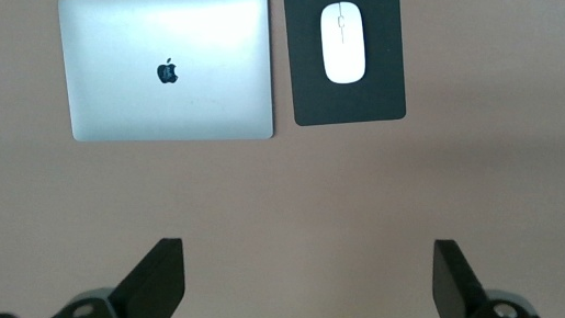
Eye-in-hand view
If image x increased to the left instead, would the x of the white mouse at (342,24) minus the x of the silver laptop at (167,66) be positive or negative?
negative
Would 'it's to the right of the white mouse at (342,24)' be a correct hint for locating the silver laptop at (167,66) in this photo?
no
Is the arm less likely to bump nearby things while moving the white mouse at (342,24) than while moving the silver laptop at (167,66)?
yes
